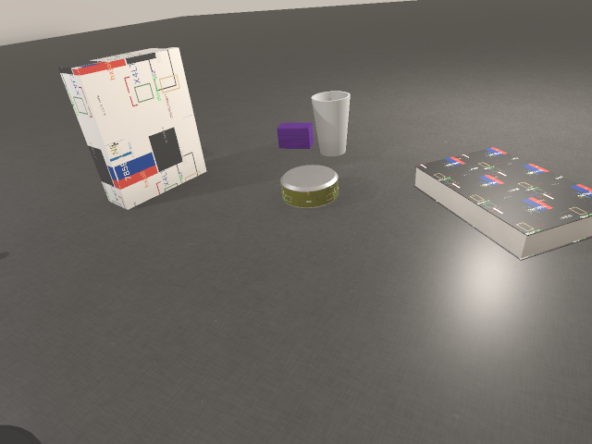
Input: Would the cup at [331, 121] be more than 100 cm from the camera in this shot?
Output: No.
Input: Would the can at [310, 186] be more than 70 cm from the camera in this shot?
Output: No.
Input: Would the block at [295, 135] be more than 60 cm from the camera in this shot?
Output: Yes.
Input: Would the box at [137, 122] be more than 81 cm from the camera in this shot?
Output: No.
Input: Would the surface at [130, 178] be more than 80 cm from the camera in this shot?
Output: No.
